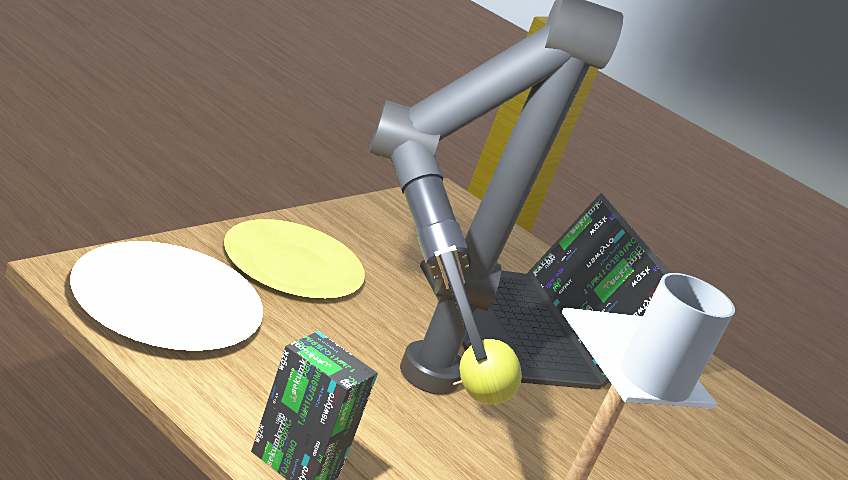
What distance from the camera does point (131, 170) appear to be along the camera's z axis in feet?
11.01

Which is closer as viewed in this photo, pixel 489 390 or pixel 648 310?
pixel 648 310

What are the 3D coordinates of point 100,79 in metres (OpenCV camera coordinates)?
(-1.124, -0.557, 3.863)

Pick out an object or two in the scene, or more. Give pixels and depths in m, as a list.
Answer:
- plate (166, 295): 1.557 m
- box (313, 409): 1.262 m

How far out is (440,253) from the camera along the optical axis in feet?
4.06

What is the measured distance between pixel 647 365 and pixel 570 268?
786 millimetres

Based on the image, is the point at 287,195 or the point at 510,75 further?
the point at 287,195

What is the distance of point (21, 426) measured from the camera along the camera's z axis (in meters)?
2.25

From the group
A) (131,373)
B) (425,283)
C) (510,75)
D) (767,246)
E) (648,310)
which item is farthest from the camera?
(767,246)

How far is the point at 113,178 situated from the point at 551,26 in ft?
7.44

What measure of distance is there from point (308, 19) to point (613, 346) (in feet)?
14.02

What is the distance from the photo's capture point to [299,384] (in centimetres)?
126.5

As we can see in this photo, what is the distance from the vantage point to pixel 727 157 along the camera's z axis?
5498mm

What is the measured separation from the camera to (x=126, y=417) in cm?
238.0

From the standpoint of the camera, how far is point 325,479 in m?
1.31

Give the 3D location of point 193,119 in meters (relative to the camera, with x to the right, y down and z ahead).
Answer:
(-0.793, -0.414, 3.825)

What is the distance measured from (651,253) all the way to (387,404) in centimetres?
52.8

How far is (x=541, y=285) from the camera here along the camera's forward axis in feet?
6.33
